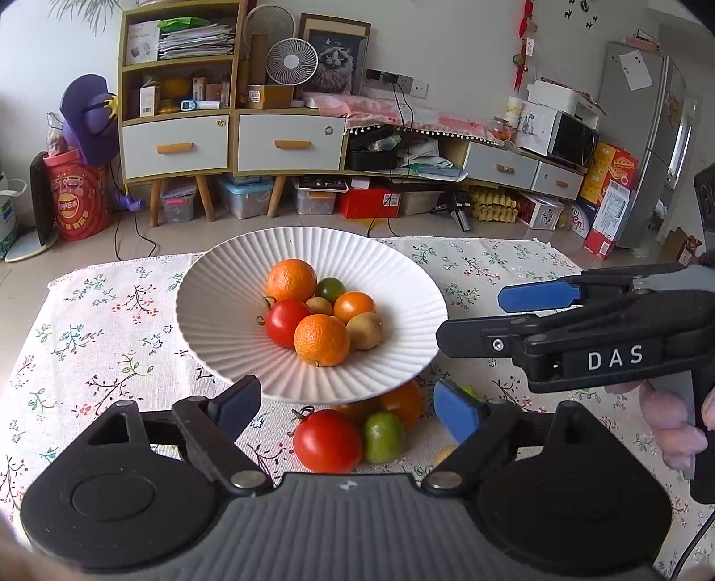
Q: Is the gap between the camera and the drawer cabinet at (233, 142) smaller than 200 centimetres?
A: yep
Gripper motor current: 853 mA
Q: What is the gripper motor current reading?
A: 853 mA
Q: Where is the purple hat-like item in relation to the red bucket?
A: The purple item is next to the red bucket, above and to its right.
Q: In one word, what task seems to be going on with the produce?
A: Sorting
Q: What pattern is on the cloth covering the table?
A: Small floral sprigs
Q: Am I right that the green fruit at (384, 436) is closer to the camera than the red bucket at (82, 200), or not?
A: yep
